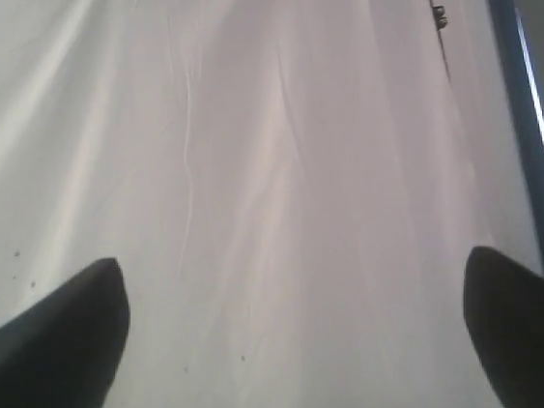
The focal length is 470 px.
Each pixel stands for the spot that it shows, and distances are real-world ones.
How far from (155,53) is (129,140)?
0.092 m

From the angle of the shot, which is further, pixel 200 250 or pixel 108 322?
pixel 200 250

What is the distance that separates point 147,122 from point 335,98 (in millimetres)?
195

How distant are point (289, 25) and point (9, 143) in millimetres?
293

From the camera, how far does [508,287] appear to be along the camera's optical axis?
98 millimetres

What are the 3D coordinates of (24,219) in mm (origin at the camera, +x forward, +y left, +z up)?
(411, 208, -13)

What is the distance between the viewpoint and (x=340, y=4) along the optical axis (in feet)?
1.671

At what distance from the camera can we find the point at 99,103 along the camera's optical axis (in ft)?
1.450

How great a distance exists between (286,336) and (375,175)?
0.188 metres

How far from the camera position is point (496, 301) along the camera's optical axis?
0.341 ft

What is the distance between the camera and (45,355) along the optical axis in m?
0.088

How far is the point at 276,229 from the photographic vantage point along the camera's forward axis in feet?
1.520

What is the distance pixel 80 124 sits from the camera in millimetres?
435

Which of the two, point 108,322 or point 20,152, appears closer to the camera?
point 108,322

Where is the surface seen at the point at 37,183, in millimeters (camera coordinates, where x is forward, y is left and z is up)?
(420, 203, 18)

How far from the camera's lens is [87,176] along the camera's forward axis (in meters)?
0.428

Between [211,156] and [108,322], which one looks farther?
[211,156]

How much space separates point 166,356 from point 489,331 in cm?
37.4

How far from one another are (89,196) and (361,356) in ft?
1.005

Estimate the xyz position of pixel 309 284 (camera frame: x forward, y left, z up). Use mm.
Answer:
(482, -38, -80)

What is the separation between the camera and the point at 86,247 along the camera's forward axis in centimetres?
41.6
